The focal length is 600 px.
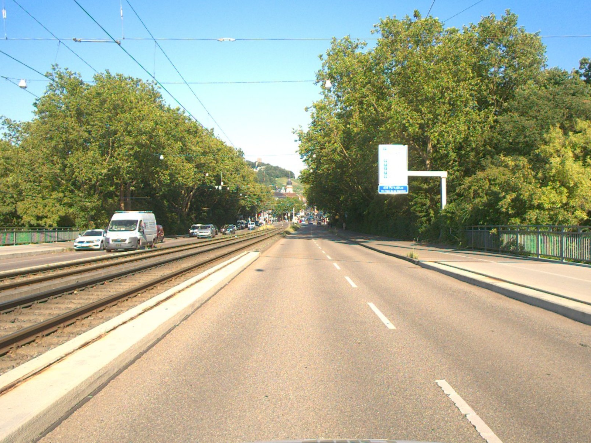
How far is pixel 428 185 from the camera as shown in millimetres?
42922

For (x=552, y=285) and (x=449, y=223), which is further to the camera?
(x=449, y=223)

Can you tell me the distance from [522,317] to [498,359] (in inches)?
139

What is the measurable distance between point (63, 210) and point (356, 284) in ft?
161

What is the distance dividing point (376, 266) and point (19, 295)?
13509mm

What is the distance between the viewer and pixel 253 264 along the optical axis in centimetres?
2302

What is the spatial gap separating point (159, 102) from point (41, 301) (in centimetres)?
6942

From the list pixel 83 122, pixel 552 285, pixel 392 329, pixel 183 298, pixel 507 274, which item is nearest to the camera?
pixel 392 329

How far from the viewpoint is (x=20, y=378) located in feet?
17.9

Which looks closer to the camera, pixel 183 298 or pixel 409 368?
pixel 409 368

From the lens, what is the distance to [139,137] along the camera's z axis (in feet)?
183

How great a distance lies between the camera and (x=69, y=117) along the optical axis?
5702 cm

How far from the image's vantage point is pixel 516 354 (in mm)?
7153

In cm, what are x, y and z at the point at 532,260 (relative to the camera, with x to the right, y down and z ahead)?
(859, 135, 2129)

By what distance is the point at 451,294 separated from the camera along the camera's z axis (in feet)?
44.7

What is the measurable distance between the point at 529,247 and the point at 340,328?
1725cm

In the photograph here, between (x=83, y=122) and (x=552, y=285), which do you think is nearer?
(x=552, y=285)

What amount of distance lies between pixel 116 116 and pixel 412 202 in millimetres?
29293

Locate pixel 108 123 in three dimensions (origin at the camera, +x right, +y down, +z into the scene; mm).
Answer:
(-17122, -8524, 55232)

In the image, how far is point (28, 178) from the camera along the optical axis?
56582mm

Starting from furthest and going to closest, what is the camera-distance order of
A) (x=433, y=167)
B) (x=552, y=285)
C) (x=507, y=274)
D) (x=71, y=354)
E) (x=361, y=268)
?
1. (x=433, y=167)
2. (x=361, y=268)
3. (x=507, y=274)
4. (x=552, y=285)
5. (x=71, y=354)

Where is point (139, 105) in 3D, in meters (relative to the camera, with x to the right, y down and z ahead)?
(-15.66, -11.12, 60.70)

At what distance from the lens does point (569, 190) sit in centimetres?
2637
